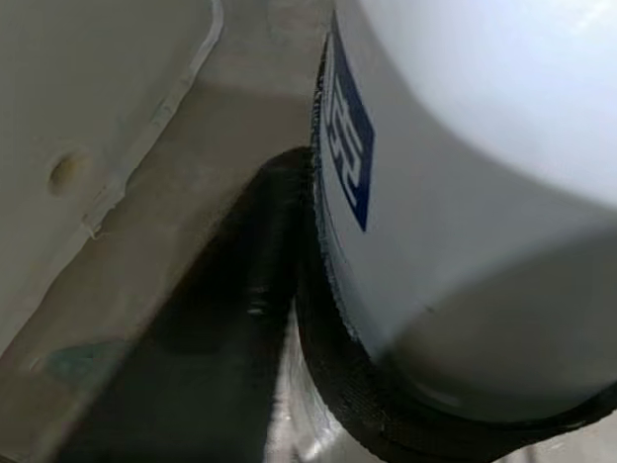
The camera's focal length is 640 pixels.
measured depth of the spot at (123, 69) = 255 millimeters
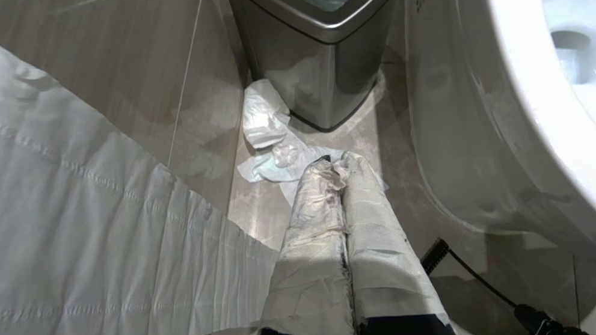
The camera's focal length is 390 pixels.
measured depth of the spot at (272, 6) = 527 millimeters
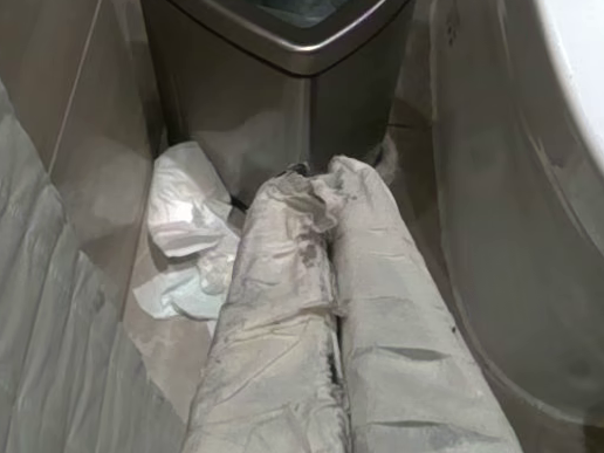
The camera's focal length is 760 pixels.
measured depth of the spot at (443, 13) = 954 millimeters
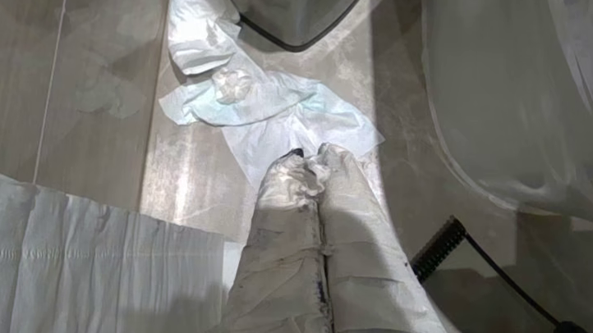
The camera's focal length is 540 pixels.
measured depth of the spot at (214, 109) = 683 millimeters
